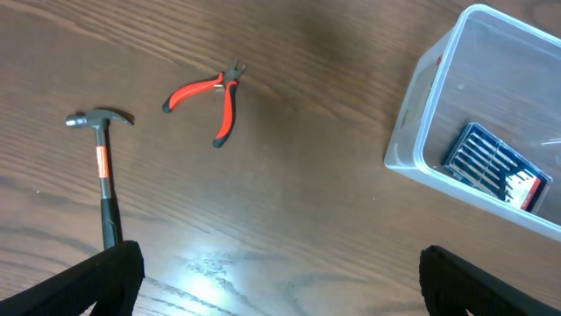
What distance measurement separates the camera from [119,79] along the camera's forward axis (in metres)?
0.340

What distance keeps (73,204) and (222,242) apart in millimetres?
175

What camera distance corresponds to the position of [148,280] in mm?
322

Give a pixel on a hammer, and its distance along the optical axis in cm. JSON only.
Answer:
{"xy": [103, 167], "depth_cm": 32.2}

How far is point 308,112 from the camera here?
35.8 cm

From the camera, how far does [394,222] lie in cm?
35.6

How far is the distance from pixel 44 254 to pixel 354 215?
35.9cm

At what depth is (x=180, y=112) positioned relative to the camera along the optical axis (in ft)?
1.125

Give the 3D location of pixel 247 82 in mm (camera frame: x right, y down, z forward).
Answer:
(-43, -94, 355)

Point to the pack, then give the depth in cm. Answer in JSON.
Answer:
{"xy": [491, 165], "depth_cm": 35.6}

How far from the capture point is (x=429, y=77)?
29.6cm

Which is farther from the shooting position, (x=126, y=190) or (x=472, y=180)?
(x=472, y=180)

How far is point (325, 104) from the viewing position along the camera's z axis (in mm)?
362

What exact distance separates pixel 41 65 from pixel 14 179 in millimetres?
136

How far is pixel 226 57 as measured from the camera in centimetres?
35.5

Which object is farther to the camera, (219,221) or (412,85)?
(412,85)

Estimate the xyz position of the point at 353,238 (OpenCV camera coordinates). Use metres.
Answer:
(0.088, 0.098, 0.349)

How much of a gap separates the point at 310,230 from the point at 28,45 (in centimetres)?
40.1

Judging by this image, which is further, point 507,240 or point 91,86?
point 507,240
